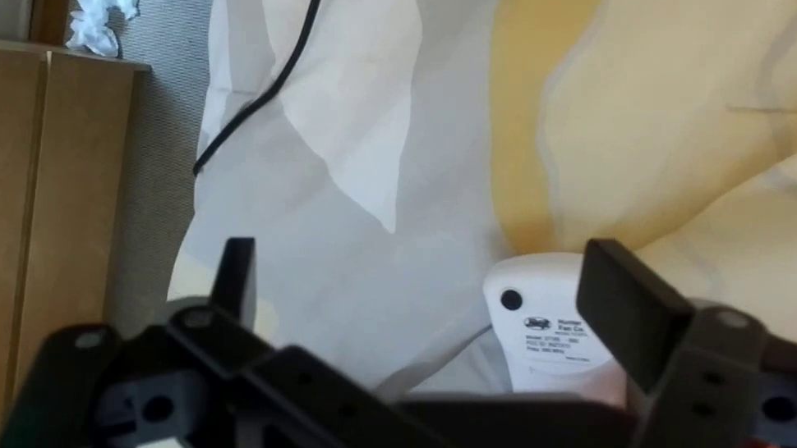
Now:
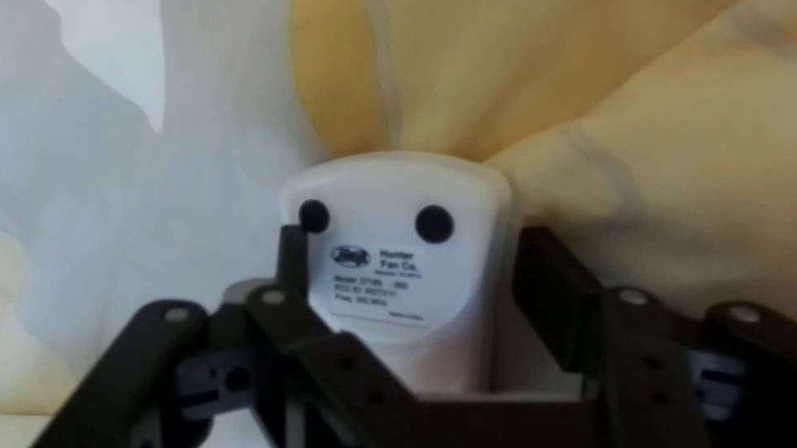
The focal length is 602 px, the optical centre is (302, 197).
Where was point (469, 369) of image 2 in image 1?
[618, 386]
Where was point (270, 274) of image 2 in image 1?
[474, 331]
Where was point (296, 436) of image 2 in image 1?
on the gripper
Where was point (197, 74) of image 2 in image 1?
[421, 200]
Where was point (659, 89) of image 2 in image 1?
[729, 217]
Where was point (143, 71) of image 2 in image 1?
[381, 197]
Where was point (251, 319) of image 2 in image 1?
on the gripper
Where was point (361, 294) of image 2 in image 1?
[545, 346]
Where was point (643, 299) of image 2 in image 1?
on the gripper
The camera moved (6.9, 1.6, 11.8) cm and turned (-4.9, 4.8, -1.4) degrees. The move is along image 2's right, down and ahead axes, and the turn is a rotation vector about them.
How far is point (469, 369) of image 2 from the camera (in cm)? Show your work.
Same point in image 1: (618, 386)
Lens distortion: small
Corrected for the turn = (618, 386) rotated by (4.9, -4.8, 1.4) degrees = (546, 331)
Shift in x = 546 − 469 = 77 px
Pixels from centre = 546 − 302 = 244 px
Depth = (focal length × move right − pixels from centre × move ahead) ÷ shift = (602 × 6.9 − 244 × 11.8) ÷ 77 = (4153.8 − 2879.2) ÷ 77 = 1274.6 ÷ 77 = 16.6 cm
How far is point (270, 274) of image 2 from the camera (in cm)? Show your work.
Same point in image 1: (474, 331)
Lens distortion: small
Corrected for the turn = (474, 331) rotated by (4.9, -4.8, 1.4) degrees = (416, 279)
Shift in x = 416 − 270 = 146 px
Pixels from centre = 416 − 302 = 114 px
Depth = (focal length × move right − pixels from centre × move ahead) ÷ shift = (602 × 6.9 − 114 × 11.8) ÷ 146 = (4153.8 − 1345.2) ÷ 146 = 2808.6 ÷ 146 = 19.2 cm
